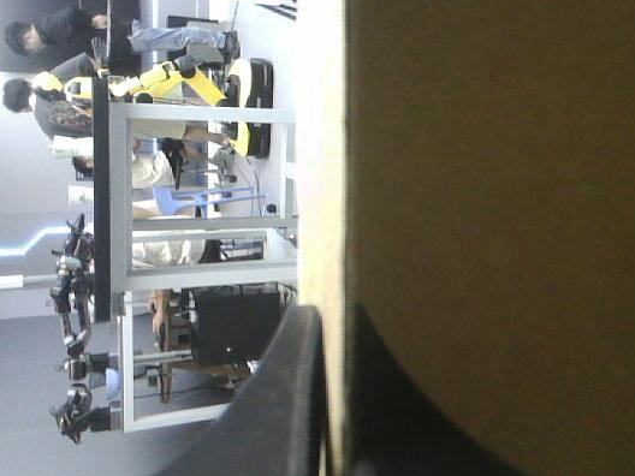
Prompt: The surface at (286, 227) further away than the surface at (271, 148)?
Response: No

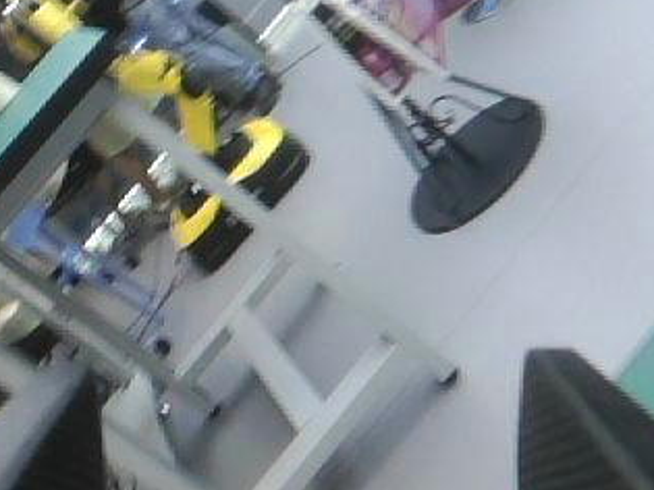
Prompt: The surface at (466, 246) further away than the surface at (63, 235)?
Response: No

